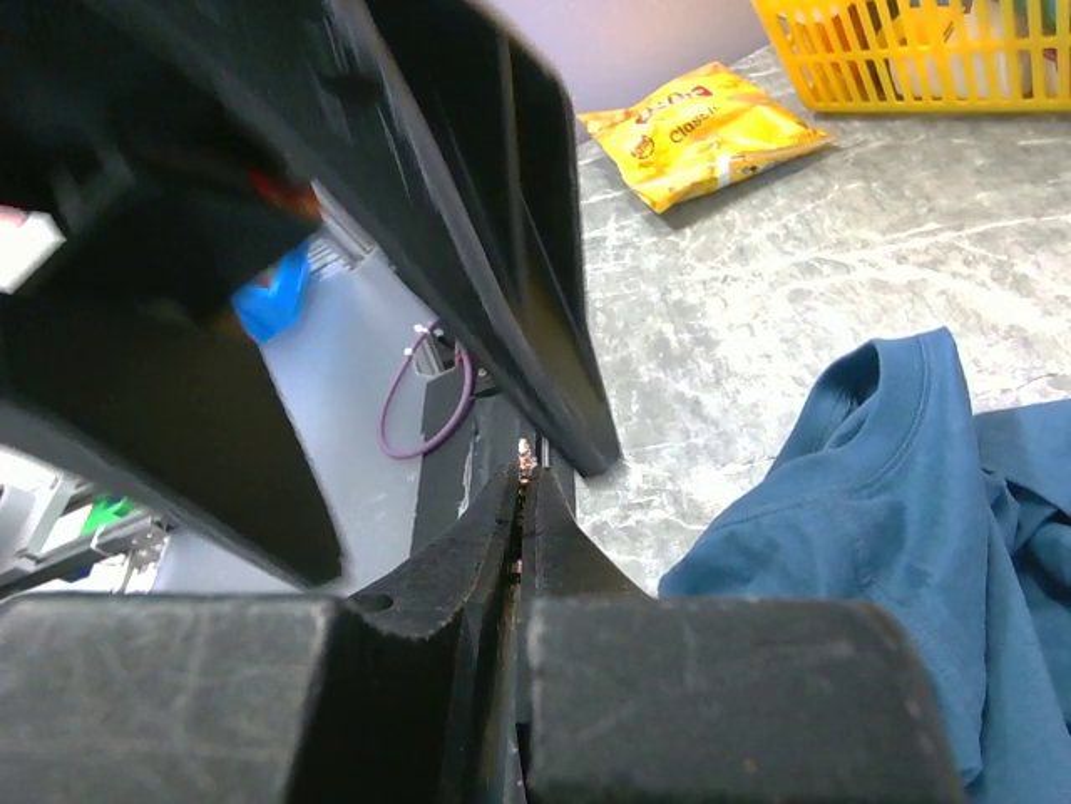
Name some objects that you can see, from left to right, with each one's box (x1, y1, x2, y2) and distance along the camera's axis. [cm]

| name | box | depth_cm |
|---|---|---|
| yellow chip bag | [579, 62, 830, 213] | 60.4 |
| blue cloth | [659, 330, 1071, 804] | 28.5 |
| yellow plastic basket | [753, 0, 1071, 112] | 51.5 |

